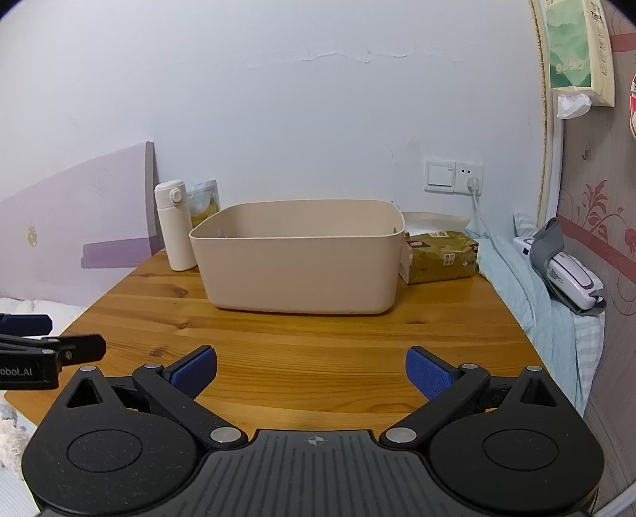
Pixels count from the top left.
### 19 cm: is the beige plastic bin at column 298, row 267 wider than that? True or false?
true

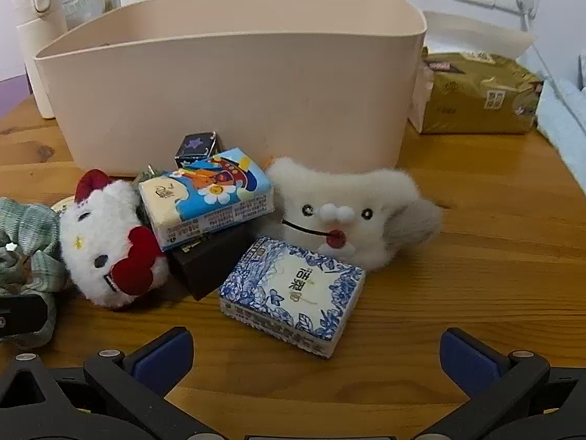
### 10 cm: is the colourful tissue pack at column 207, row 196 wider than that? True or false?
false

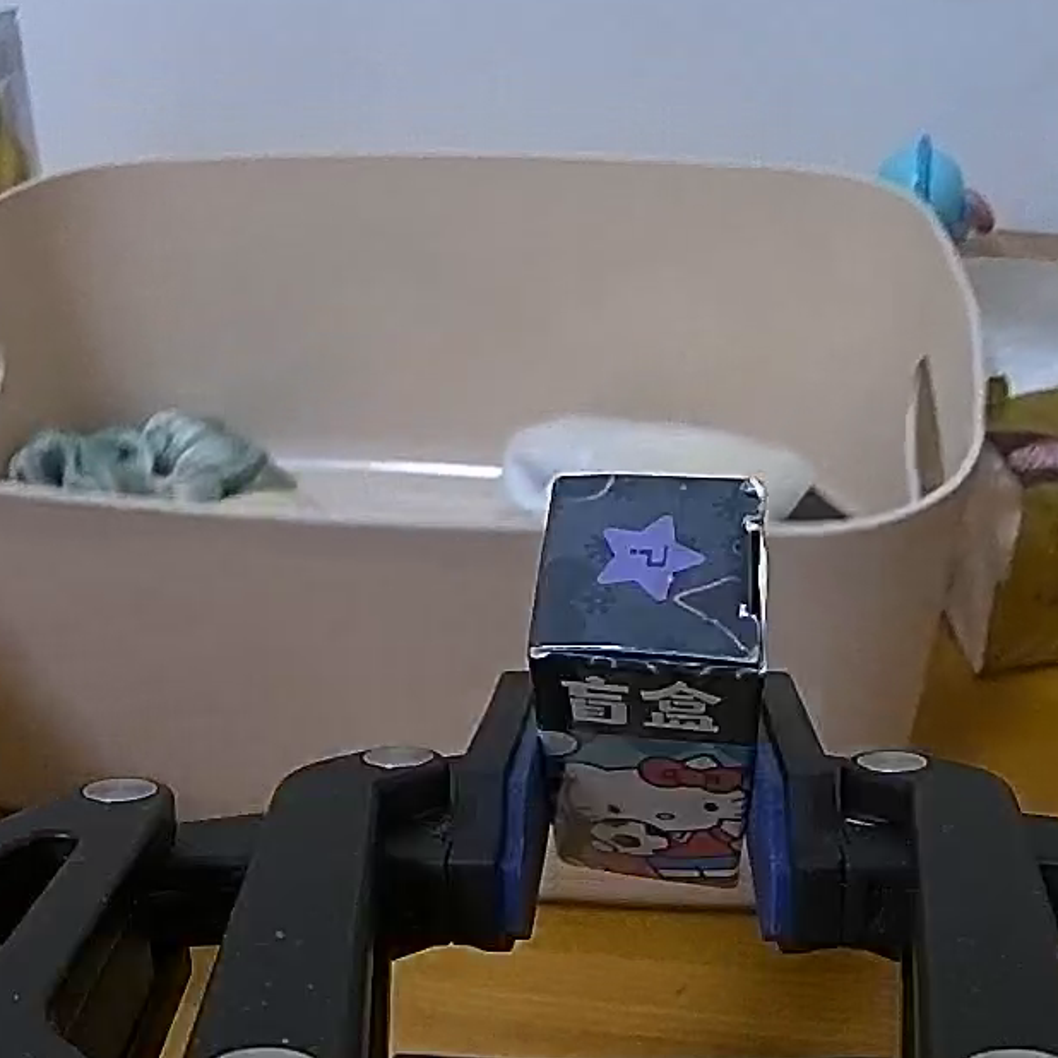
### 4 cm: is the upright dark box at column 653, row 666 wider than that? True or false?
false

